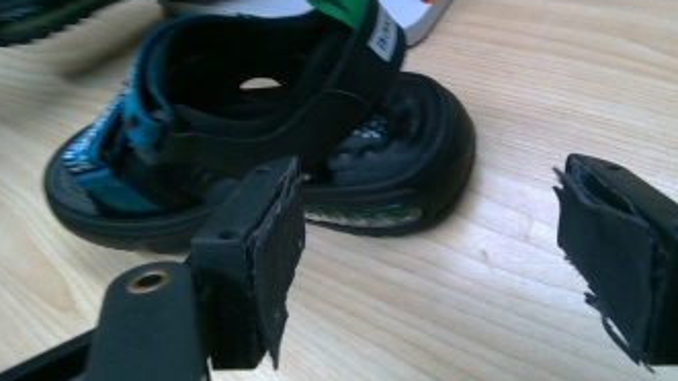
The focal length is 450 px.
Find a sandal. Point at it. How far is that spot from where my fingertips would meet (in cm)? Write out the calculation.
Where the fingertips would meet: at (429, 179), depth ≈ 11.2 cm
Sandal: at (128, 181), depth ≈ 17.3 cm
Ahead = object depth − fingertip depth = 17.3 − 11.2 = 6.1 cm
Right of the fingertips ≈ -11.3 cm
Down from the fingertips ≈ 0.4 cm
Total distance = √(ahead² + right² + down²) = √(6.1² + (-11.3)² + 0.4²) = 12.8 cm
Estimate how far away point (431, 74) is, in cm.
23.7
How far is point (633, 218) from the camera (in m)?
0.075
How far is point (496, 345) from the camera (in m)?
0.152
